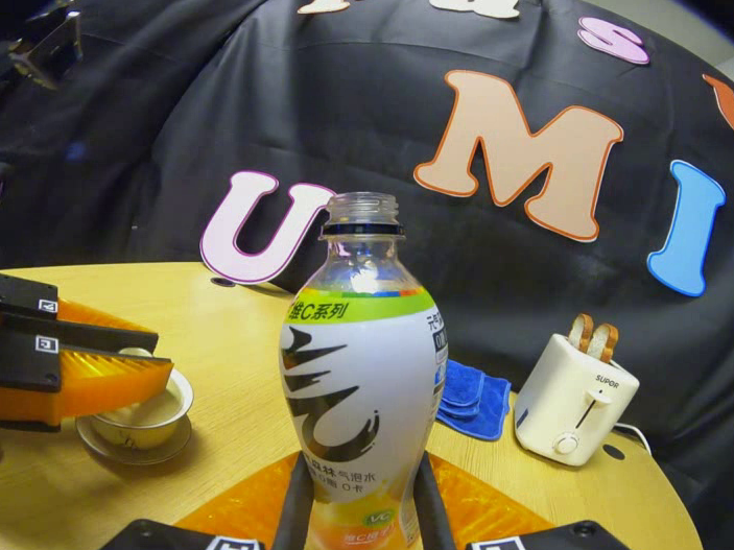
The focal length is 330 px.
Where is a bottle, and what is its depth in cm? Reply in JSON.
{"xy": [362, 344], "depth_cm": 9.5}
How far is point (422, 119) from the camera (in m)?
0.61
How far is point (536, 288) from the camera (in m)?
0.66
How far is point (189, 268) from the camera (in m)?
0.76
